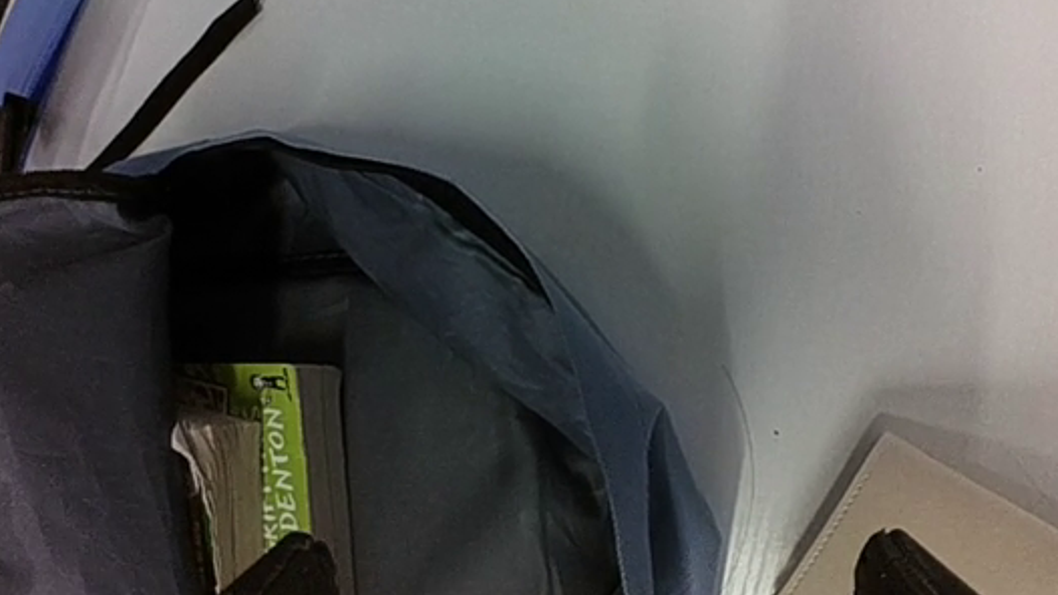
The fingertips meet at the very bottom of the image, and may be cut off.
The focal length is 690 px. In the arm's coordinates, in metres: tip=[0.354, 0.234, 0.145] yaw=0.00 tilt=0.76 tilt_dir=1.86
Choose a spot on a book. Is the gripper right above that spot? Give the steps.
Book: pixel (256, 437)
Where the gripper would land: (707, 493)
Gap right in the image ≈ -0.167 m
Gap up in the image ≈ 0.009 m
Image right, in the arm's axes = (cos(yaw), sin(yaw)) = (cos(0.00), sin(0.00)) = (1.000, 0.000)
Image up, in the arm's axes = (-sin(yaw), cos(yaw)) = (0.000, 1.000)
Move = gap right × image right + gap up × image up = -0.167 × (1.000, 0.000) + 0.009 × (0.000, 1.000) = (-0.167, 0.009) m
Goal = tip + move = (0.354, 0.234) + (-0.167, 0.009) = (0.187, 0.243) m
Length of the move = √((-0.167)² + 0.009²) = 0.167 m
Lined up (within 0.02 m)? 0.167 ≥ 0.02, so no
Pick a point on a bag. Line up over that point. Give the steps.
Bag: pixel (538, 541)
Where the gripper would land: (707, 493)
Gap right in the image ≈ -0.060 m
Gap up in the image ≈ -0.021 m
Image right, in the arm's axes = (cos(yaw), sin(yaw)) = (cos(0.00), sin(0.00)) = (1.000, 0.000)
Image up, in the arm's axes = (-sin(yaw), cos(yaw)) = (0.000, 1.000)
Move = gap right × image right + gap up × image up = -0.060 × (1.000, 0.000) + (-0.021) × (0.000, 1.000) = (-0.060, -0.021) m
Goal = tip + move = (0.354, 0.234) + (-0.060, -0.021) = (0.294, 0.213) m
Length of the move = √((-0.060)² + (-0.021)²) = 0.064 m
Lined up to begin with (within 0.02 m)? 0.064 ≥ 0.02, so no
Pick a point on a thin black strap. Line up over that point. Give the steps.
Thin black strap: pixel (240, 15)
Where the gripper would land: (707, 493)
Gap right in the image ≈ -0.257 m
Gap up in the image ≈ 0.234 m
Image right, in the arm's axes = (cos(yaw), sin(yaw)) = (cos(0.00), sin(0.00)) = (1.000, 0.000)
Image up, in the arm's axes = (-sin(yaw), cos(yaw)) = (0.000, 1.000)
Move = gap right × image right + gap up × image up = -0.257 × (1.000, 0.000) + 0.234 × (0.000, 1.000) = (-0.257, 0.234) m
Goal = tip + move = (0.354, 0.234) + (-0.257, 0.234) = (0.097, 0.468) m
Length of the move = √((-0.257)² + 0.234²) = 0.348 m
Lined up to begin with (within 0.02 m)? 0.348 ≥ 0.02, so no
